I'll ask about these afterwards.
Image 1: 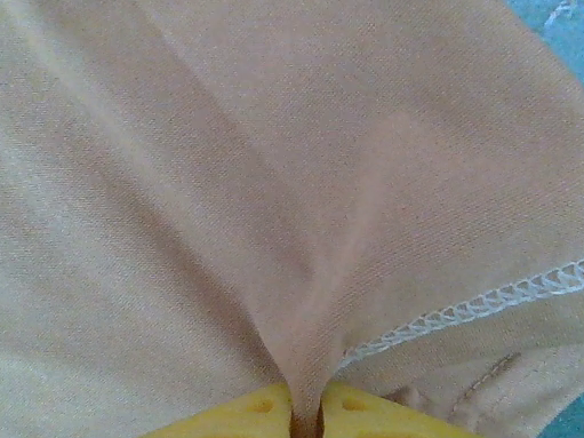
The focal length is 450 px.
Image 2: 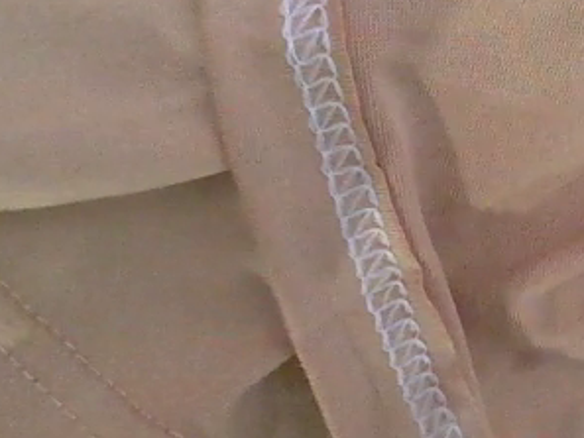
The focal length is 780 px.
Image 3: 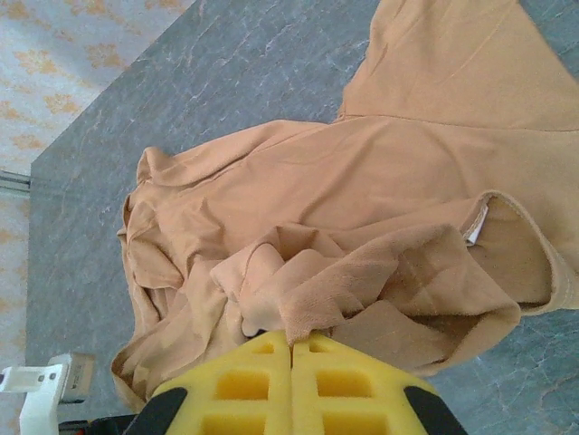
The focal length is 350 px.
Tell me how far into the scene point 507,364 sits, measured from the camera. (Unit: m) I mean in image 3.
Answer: About 0.220 m.
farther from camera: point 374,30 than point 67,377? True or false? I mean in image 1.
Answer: false
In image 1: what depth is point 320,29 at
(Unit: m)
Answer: I'd say 0.082 m.
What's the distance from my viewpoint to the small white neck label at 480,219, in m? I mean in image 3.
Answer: 0.231 m.
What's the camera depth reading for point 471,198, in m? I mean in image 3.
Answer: Around 0.243 m.
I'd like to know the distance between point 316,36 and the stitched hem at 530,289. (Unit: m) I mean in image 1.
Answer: Estimated: 0.062 m.
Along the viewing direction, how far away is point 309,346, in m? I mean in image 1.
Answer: It's 0.089 m away.
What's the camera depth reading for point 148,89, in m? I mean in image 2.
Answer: I'd estimate 0.108 m.
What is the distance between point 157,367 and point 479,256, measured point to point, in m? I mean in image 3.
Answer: Close to 0.330 m.
